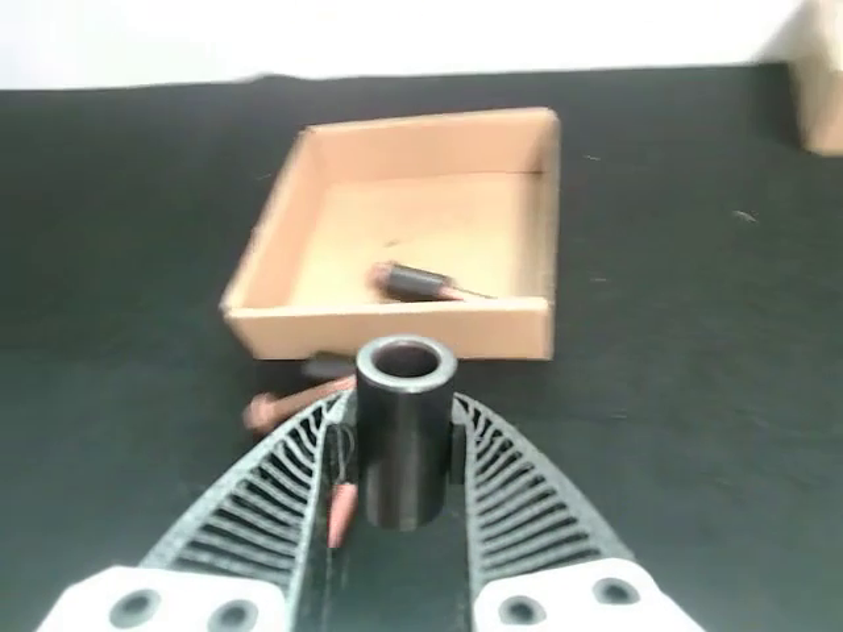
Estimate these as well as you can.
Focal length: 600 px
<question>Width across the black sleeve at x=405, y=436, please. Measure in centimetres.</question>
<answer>The width across the black sleeve at x=405, y=436 works out to 1.9 cm.</answer>
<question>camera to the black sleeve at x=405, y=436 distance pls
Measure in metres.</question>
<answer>The black sleeve at x=405, y=436 appears at a camera distance of 0.115 m.</answer>
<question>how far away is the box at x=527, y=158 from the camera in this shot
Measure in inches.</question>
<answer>The z-distance from the camera to the box at x=527, y=158 is 14.8 in.</answer>
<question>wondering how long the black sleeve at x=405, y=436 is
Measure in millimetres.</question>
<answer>The object referred to as the black sleeve at x=405, y=436 is roughly 41 mm long.</answer>
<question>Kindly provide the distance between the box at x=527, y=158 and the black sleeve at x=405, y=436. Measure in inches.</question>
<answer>The box at x=527, y=158 and the black sleeve at x=405, y=436 sit about 11.7 in from each other.</answer>
